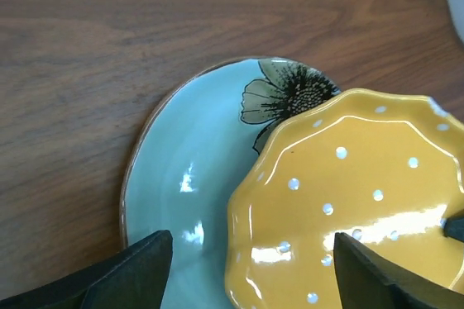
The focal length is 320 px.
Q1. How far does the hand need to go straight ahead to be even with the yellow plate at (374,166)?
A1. roughly 0.070 meters

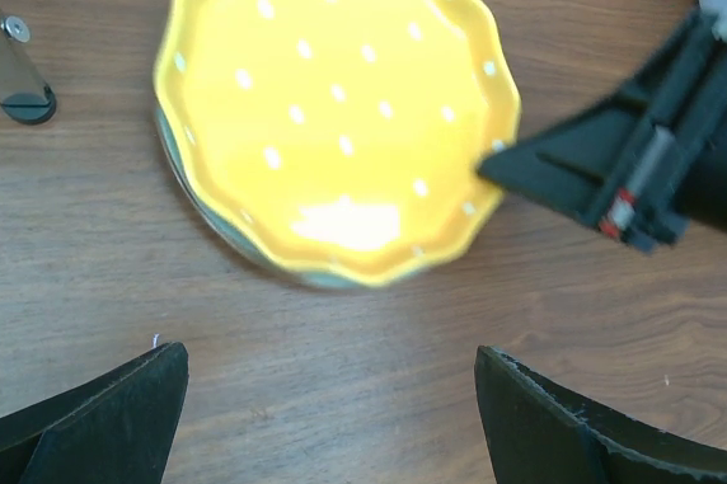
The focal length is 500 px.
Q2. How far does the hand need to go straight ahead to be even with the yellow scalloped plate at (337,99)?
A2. roughly 0.169 meters

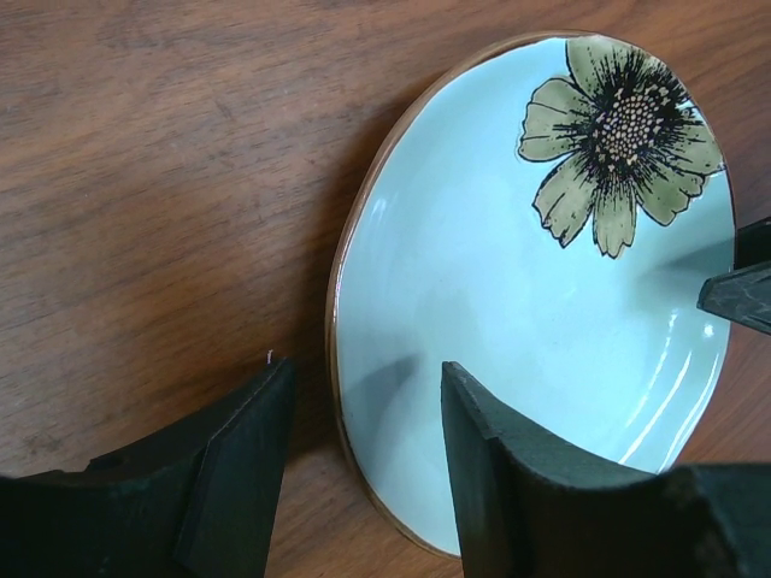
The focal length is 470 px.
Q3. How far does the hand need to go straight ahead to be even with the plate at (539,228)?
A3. roughly 0.055 meters

